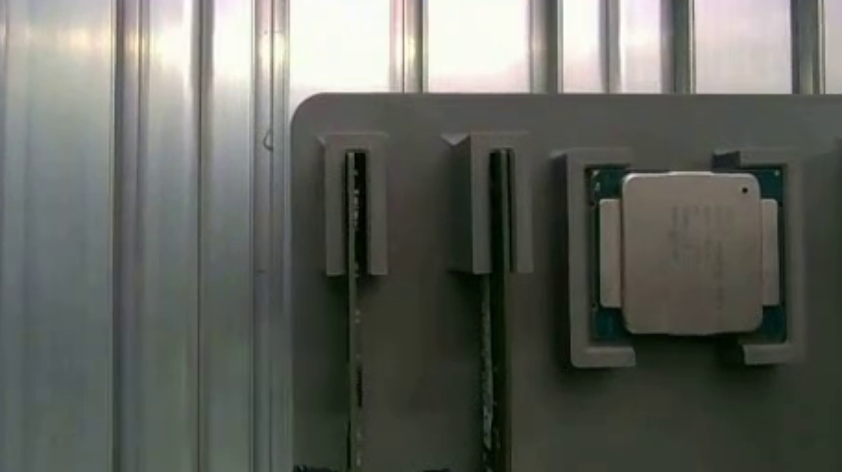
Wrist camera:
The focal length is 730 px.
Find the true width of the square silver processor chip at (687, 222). 3.8 cm wide.
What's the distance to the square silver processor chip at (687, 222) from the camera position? Close to 19.1 cm.
